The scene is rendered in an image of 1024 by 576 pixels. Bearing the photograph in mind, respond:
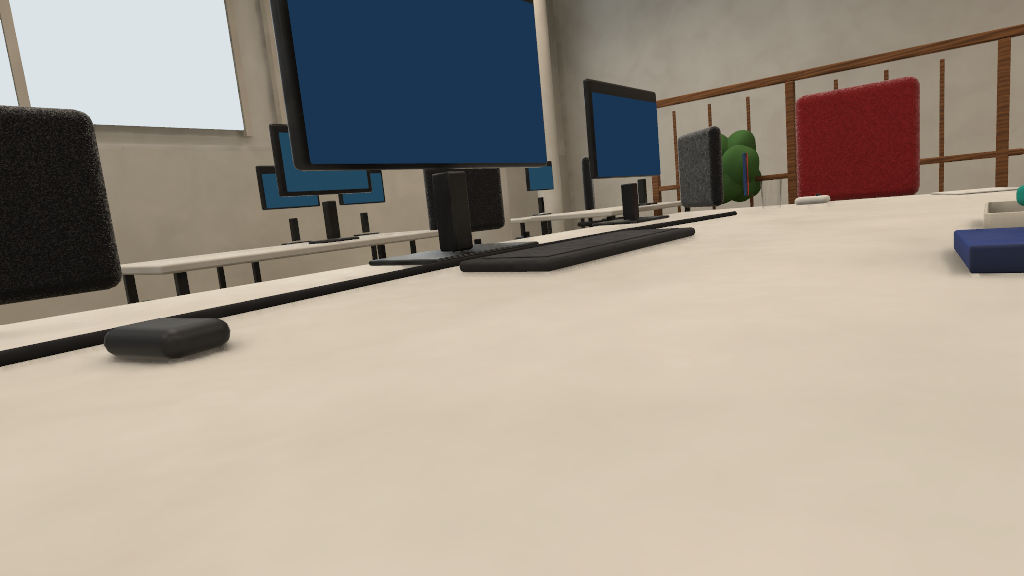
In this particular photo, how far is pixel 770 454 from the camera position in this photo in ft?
0.657

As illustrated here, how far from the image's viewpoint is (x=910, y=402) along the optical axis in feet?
0.765

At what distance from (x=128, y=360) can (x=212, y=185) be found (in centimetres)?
420.1

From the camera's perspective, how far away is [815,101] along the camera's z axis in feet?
8.188

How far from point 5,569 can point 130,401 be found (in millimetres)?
191

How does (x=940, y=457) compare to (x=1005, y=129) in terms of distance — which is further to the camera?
(x=1005, y=129)

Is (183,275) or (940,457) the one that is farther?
(183,275)

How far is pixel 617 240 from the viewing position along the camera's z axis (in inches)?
39.06

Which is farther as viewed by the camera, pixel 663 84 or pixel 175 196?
pixel 663 84

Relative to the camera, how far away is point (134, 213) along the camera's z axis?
378.3 centimetres

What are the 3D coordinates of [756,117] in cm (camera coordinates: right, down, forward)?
(257.3, -179.4, 604.4)

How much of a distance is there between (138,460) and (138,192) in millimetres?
4289

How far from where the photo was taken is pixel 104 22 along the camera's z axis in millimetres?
3607

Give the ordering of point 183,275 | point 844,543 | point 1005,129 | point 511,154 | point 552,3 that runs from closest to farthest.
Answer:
point 844,543 → point 511,154 → point 183,275 → point 1005,129 → point 552,3

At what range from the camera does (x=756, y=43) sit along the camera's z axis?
5.925 m

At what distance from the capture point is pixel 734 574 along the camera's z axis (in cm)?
14.0

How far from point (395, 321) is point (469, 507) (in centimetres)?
36.3

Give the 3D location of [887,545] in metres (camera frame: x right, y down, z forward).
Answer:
(0.095, 0.065, 0.146)

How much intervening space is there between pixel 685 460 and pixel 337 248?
2.489 m

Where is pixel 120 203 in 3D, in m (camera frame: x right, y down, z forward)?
(-2.537, -0.547, 3.721)

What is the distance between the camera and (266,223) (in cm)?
447.2

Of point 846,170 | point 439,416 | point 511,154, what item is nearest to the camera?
point 439,416

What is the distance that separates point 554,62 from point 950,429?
7.786 m
